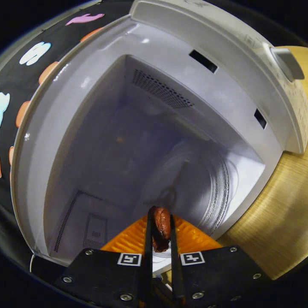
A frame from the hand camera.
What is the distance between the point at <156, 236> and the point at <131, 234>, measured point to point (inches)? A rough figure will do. 1 in or so.
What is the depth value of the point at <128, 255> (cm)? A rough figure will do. I'd estimate 6 cm.
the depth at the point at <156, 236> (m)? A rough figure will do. I'd estimate 0.10 m.
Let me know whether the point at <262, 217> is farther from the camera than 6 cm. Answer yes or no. Yes
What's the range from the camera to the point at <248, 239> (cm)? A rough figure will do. I'd estimate 12 cm.
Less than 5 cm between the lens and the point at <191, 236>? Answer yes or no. No
